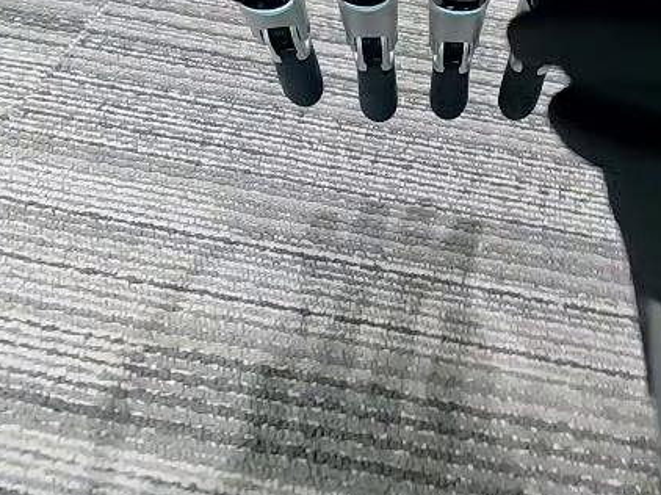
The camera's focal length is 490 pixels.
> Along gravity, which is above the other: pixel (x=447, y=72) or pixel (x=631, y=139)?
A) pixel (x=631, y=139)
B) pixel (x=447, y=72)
A
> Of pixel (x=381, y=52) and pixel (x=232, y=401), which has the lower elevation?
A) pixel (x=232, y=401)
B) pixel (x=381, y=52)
A
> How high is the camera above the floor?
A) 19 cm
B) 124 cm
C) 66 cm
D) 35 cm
A
